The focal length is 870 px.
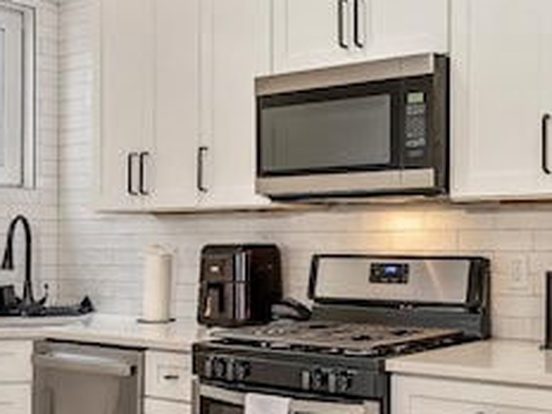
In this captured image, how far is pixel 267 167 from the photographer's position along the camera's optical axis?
127 inches

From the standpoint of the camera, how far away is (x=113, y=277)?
4389 millimetres

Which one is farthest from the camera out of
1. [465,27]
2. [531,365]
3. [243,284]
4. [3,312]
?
[3,312]

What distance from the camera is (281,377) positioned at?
265 centimetres

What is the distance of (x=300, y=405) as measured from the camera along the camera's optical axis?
2.59 meters

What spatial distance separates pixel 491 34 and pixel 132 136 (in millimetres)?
1720

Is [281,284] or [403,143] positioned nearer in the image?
[403,143]

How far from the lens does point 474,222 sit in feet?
9.87

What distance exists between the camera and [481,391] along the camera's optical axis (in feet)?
7.31

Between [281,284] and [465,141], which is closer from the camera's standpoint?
[465,141]

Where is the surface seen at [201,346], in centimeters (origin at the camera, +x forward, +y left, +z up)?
(295, 23, -46)

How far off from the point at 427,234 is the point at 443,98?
607mm

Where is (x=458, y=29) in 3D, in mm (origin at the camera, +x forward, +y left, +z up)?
(2707, -573, 560)

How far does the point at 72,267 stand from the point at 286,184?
180 cm

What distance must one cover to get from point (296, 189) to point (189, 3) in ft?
3.14

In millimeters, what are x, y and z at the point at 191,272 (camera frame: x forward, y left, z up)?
(4002, 354, -292)

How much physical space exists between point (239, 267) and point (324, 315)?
0.39 meters

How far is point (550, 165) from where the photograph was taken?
8.13 feet

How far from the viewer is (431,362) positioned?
93.6 inches

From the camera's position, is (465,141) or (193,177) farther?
(193,177)

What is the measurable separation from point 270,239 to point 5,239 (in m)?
1.49

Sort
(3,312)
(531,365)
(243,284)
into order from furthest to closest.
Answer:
1. (3,312)
2. (243,284)
3. (531,365)

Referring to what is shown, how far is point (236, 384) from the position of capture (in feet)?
9.18
